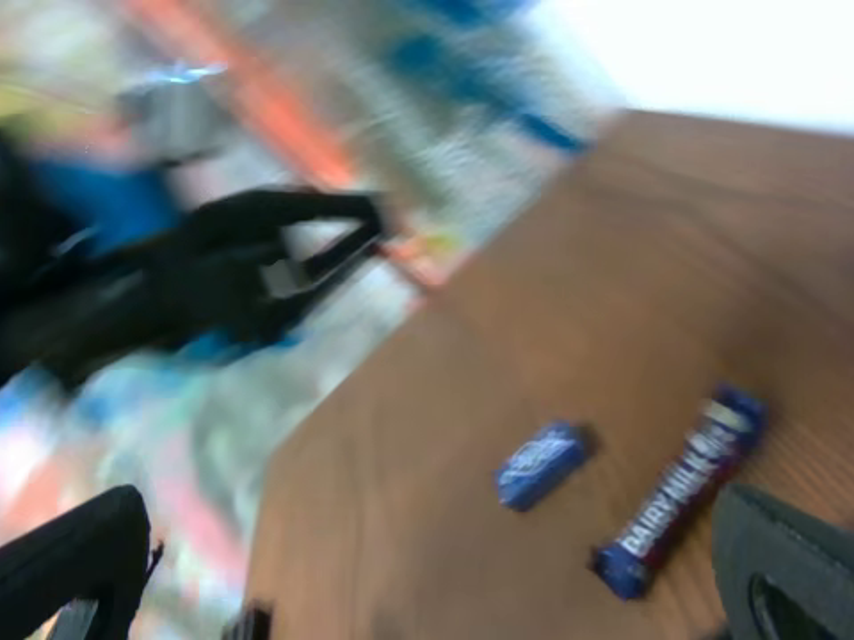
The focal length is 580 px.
* **Euclidean distance to the dark blue chocolate bar near x=547, y=459 from fingertips:** 38 cm
